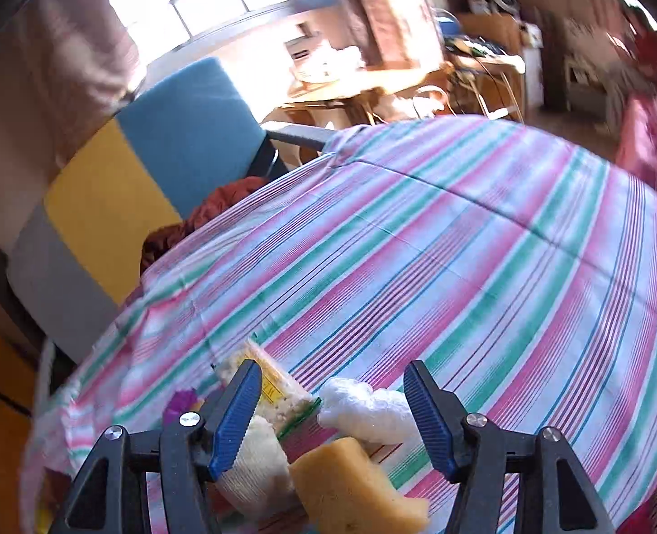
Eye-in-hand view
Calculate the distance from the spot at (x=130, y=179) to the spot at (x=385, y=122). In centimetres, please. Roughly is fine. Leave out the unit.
85
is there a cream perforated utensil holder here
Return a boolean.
False
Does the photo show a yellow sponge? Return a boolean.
True
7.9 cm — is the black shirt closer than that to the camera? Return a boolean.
Not in this picture
